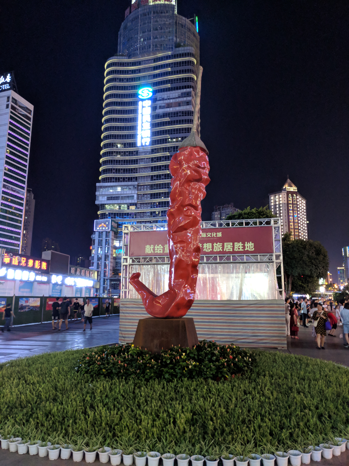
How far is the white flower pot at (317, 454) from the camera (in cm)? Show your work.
Edge pixels: (316, 446), (316, 461)
True span ~ 14.5 cm
Apparent span = 461 - 446 = 15 px
Focal length ~ 320 px
Distance from the camera = focal length * true span / apparent span = 320 * 14.5 / 15 = 309.3 cm
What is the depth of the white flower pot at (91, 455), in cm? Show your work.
Edge pixels: (84, 452), (96, 452)
True span ~ 11.8 cm
Apparent span = 96 - 84 = 12 px
Distance from the camera = focal length * true span / apparent span = 320 * 11.8 / 12 = 314.7 cm
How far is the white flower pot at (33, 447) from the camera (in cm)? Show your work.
Edge pixels: (33, 440), (33, 455)
True span ~ 14.5 cm
Apparent span = 455 - 440 = 15 px
Distance from the camera = focal length * true span / apparent span = 320 * 14.5 / 15 = 309.3 cm
